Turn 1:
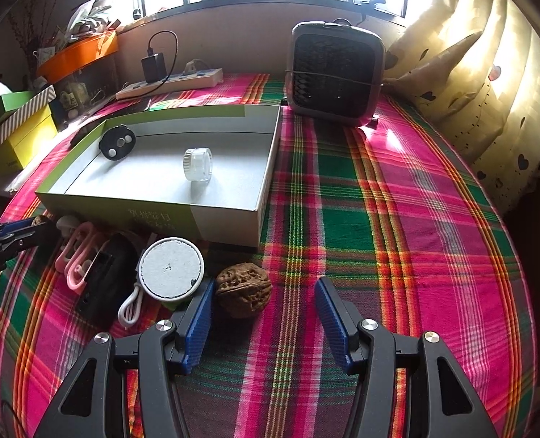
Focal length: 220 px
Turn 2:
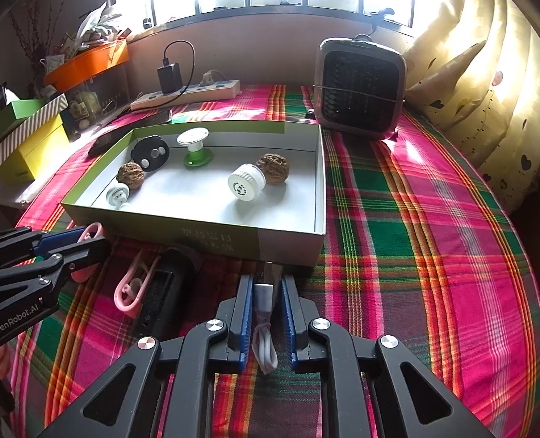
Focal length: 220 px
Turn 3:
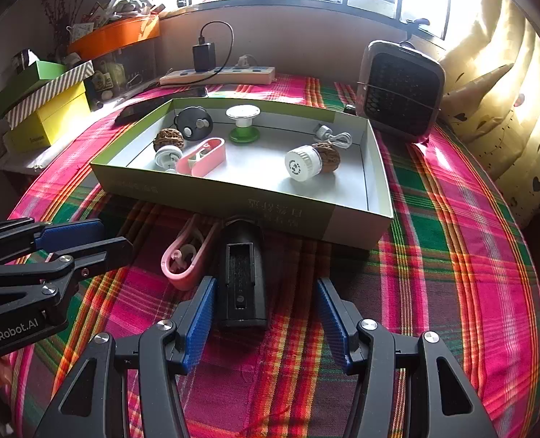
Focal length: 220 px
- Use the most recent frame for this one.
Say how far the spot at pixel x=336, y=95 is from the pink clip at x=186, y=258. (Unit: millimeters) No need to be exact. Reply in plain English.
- As the crow flies, the spot at pixel x=336, y=95 to the pink clip at x=186, y=258 is 401 millimeters.
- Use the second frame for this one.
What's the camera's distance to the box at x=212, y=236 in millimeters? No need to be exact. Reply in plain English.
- The distance between the camera and the box at x=212, y=236 comes out to 136 millimeters.
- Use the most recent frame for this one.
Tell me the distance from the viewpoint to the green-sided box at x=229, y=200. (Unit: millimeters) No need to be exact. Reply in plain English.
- The range from the camera to the green-sided box at x=229, y=200 is 138 millimeters.
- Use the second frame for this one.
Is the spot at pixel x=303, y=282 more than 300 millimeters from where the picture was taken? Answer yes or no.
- no
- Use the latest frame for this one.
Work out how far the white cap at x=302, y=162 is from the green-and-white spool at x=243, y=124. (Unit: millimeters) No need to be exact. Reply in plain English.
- The green-and-white spool at x=243, y=124 lies at a distance from the white cap at x=302, y=162 of about 86 millimeters.
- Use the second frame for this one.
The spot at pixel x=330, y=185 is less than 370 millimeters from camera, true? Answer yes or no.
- yes
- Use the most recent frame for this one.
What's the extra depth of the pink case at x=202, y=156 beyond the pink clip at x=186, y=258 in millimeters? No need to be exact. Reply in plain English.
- Depth-wise, the pink case at x=202, y=156 exceeds the pink clip at x=186, y=258 by 63 millimeters.
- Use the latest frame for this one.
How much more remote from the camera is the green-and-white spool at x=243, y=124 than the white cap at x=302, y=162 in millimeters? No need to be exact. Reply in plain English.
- Taking the white cap at x=302, y=162 as the reference, the green-and-white spool at x=243, y=124 is farther away by 44 millimeters.
